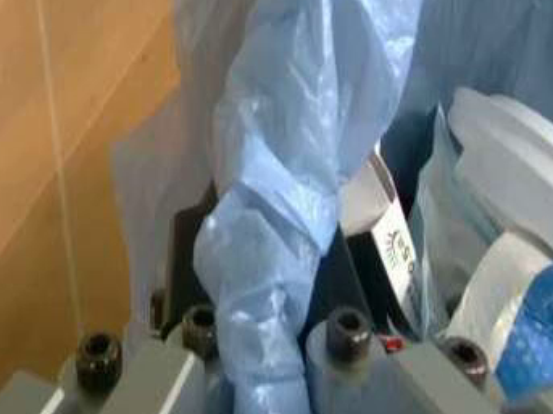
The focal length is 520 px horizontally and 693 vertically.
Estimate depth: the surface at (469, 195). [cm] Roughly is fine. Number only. 20
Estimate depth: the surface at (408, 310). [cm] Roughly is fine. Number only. 18
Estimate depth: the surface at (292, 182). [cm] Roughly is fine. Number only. 11
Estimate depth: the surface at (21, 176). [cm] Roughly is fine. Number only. 43
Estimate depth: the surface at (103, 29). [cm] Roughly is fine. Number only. 51
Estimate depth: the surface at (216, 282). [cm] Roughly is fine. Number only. 11
